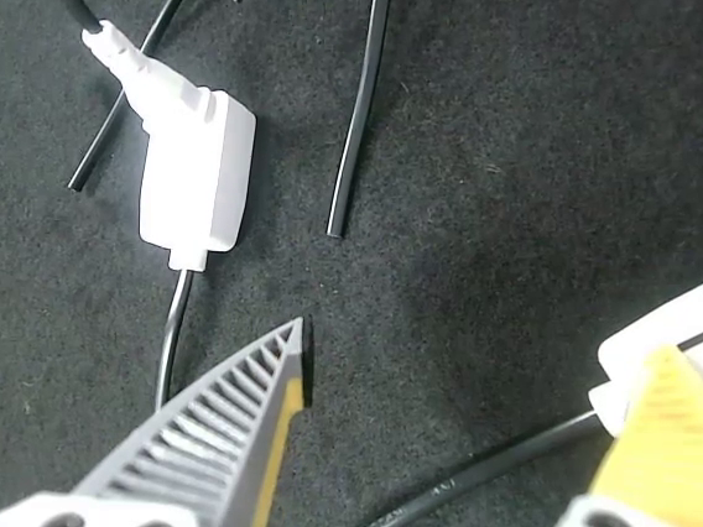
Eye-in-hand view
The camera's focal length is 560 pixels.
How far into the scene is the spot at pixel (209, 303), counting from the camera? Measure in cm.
20.4 centimeters
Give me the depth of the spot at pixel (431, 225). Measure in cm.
17.2 centimeters
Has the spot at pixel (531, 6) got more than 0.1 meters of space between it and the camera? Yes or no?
Yes
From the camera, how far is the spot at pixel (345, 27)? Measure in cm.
18.7 centimeters
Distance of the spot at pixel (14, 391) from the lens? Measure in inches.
10.0 inches
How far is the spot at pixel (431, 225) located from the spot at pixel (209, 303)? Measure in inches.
3.4 inches
